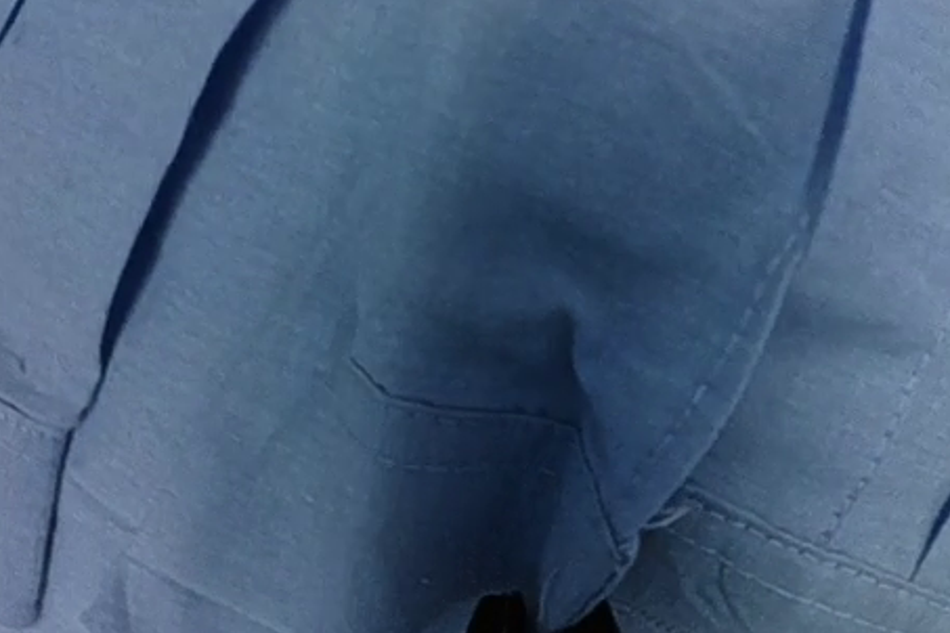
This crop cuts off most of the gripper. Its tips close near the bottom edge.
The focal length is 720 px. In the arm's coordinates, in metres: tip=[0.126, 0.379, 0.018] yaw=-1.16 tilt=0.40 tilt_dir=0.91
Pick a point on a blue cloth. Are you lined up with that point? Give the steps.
Blue cloth: at (422, 189)
Going straight down, the gripper lands at: (517, 625)
Error right in the picture ≈ -0.011 m
Error up in the picture ≈ 0.060 m
Picture right, in the arm's axes = (cos(yaw), sin(yaw)) = (cos(-1.16), sin(-1.16)) = (0.399, -0.917)
Picture up, in the arm's axes = (-sin(yaw), cos(yaw)) = (0.917, 0.399)
Move = error right · picture right + error up · picture up = -0.011 · (0.399, -0.917) + 0.060 · (0.917, 0.399) = (0.051, 0.034) m
Target = tip + move = (0.126, 0.379) + (0.051, 0.034) = (0.177, 0.413) m
Distance to move = √(0.051² + 0.034²) = 0.061 m
Lined up (within 0.02 m)? 0.061 ≥ 0.02, so no
